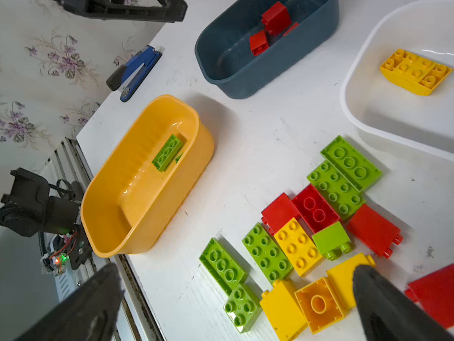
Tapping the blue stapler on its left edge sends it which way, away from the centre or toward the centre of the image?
toward the centre
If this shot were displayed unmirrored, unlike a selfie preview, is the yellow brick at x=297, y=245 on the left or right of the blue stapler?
right
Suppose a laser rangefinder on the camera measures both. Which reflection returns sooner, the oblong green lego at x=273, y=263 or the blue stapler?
the oblong green lego
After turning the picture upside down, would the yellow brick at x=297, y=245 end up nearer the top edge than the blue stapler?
yes
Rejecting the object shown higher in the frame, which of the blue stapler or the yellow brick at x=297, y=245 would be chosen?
the yellow brick
